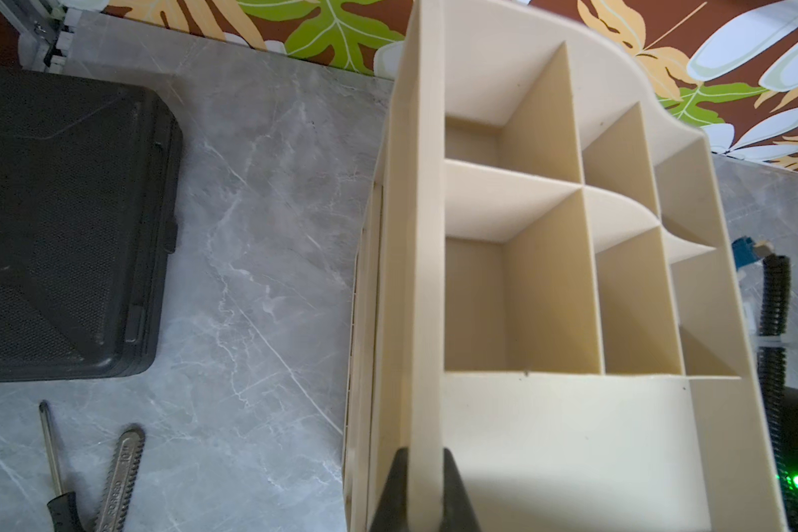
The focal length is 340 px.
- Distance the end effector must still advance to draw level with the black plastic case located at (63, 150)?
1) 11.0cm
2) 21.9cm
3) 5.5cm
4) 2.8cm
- 2
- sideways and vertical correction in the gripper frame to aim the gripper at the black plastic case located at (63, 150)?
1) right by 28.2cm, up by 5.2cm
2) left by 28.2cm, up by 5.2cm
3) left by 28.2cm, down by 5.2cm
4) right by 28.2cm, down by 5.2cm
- 2
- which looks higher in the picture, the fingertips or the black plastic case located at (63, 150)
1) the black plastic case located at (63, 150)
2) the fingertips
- 1
